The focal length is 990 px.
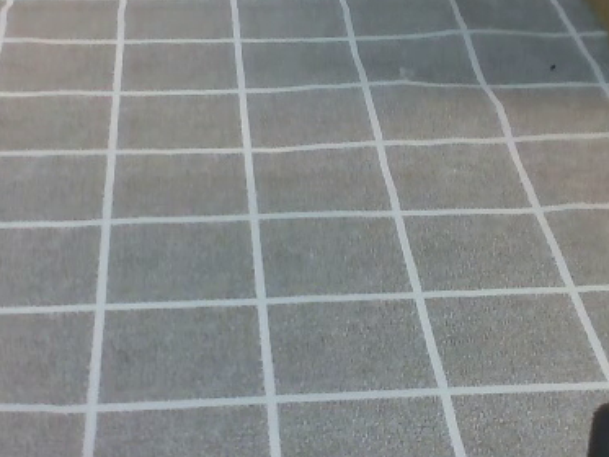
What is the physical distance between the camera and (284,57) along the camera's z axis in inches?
16.01

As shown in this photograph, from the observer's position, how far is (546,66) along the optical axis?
16.12 inches

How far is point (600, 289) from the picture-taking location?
30.8 centimetres

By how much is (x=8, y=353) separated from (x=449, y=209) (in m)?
0.15

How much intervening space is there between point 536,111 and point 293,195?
10.8 centimetres

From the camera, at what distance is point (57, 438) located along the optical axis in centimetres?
25.6

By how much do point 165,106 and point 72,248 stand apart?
85mm

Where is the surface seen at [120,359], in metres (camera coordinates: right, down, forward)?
(-0.052, 0.037, 0.278)

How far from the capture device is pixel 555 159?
36.0 cm

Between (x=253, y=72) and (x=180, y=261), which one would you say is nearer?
(x=180, y=261)

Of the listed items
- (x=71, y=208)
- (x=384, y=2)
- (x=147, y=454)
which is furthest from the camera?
(x=384, y=2)

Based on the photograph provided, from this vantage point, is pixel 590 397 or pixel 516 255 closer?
pixel 590 397

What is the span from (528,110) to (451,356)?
137 mm

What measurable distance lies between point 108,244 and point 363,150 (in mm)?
100

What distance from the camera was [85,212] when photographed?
12.87 inches

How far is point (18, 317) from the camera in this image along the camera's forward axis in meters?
0.29

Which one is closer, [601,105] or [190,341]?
[190,341]

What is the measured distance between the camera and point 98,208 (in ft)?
1.08

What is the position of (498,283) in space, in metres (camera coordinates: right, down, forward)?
(0.060, 0.017, 0.309)

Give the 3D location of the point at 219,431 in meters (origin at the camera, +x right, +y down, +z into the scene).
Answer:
(-0.023, 0.054, 0.260)

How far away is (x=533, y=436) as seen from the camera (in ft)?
0.86

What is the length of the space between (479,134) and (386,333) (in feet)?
0.36

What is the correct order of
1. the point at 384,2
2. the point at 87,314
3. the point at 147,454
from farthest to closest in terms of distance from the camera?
1. the point at 384,2
2. the point at 87,314
3. the point at 147,454
